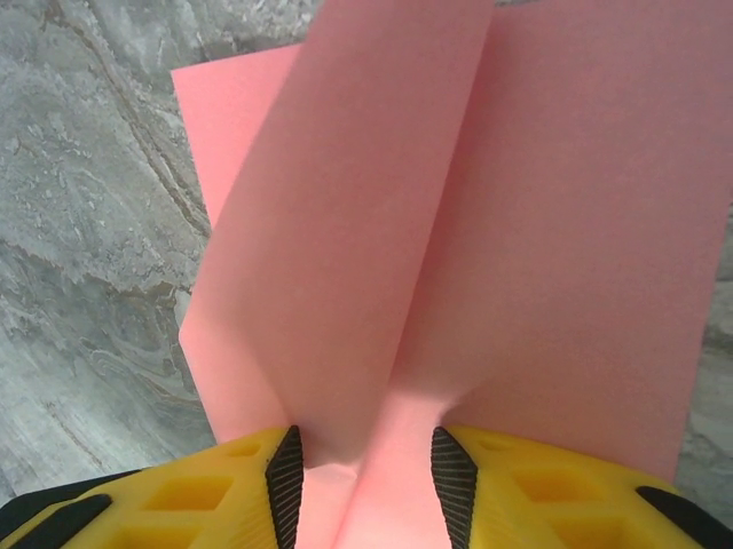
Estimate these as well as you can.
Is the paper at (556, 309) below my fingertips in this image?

No.

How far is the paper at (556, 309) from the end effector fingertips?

4.8 centimetres in a straight line.

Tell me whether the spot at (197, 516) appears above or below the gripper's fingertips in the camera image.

In the camera image, the spot at (197, 516) is below the gripper's fingertips.

